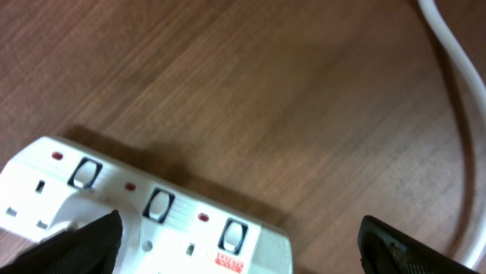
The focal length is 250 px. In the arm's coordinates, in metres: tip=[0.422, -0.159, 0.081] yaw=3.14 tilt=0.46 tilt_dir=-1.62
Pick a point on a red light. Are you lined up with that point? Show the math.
Red light: at (58, 156)
Spot straight below the gripper: (238, 185)
Gap right in the picture ≈ -0.123 m
Gap up in the picture ≈ 0.023 m
Picture right, in the arm's axes = (cos(yaw), sin(yaw)) = (cos(3.14), sin(3.14)) = (-1.000, 0.002)
Picture up, in the arm's axes = (-sin(yaw), cos(yaw)) = (-0.002, -1.000)
Move = gap right * picture right + gap up * picture up = -0.123 * (-1.000, 0.002) + 0.023 * (-0.002, -1.000) = (0.123, -0.023) m
Target = tip + move = (0.422, -0.159) + (0.123, -0.023) = (0.545, -0.182) m
Length of the move = sqrt(0.123^2 + (-0.023)^2) = 0.125 m
Lined up (within 0.02 m)? 0.125 >= 0.02, so no
